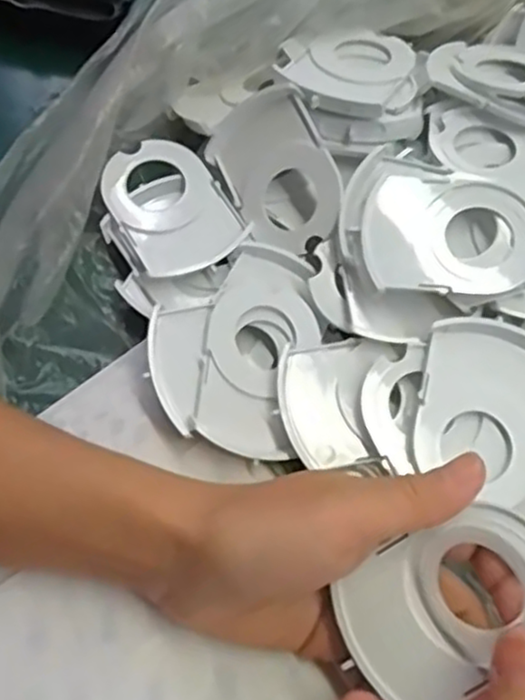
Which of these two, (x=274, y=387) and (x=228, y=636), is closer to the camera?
(x=228, y=636)

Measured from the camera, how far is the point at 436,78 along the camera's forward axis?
347 millimetres

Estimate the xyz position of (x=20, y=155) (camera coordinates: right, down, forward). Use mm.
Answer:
(-119, -96, 338)

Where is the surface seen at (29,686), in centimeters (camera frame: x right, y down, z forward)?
(-8.8, 12.6, 27.4)

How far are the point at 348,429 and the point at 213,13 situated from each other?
214 millimetres

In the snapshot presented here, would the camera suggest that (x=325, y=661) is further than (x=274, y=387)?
No

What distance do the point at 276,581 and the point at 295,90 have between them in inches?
8.63

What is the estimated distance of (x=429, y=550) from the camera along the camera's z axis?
0.840 ft

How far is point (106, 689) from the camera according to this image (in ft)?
0.909

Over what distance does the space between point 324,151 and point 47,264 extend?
0.141m

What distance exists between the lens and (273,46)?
365mm

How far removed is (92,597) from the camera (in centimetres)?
28.8

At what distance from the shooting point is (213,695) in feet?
0.918

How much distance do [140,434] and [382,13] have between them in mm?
249

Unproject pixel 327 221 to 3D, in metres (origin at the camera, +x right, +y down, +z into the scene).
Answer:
(0.031, -0.061, 0.331)

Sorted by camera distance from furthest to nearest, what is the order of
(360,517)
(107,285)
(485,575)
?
(107,285) > (485,575) > (360,517)

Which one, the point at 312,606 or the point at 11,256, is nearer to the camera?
the point at 312,606

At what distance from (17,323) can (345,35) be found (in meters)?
0.225

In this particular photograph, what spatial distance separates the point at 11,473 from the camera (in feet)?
0.859

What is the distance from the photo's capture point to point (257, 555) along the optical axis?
0.237m

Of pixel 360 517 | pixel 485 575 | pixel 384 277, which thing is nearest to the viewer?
pixel 360 517

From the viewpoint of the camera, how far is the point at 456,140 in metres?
0.348

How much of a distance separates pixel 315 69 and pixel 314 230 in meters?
0.088
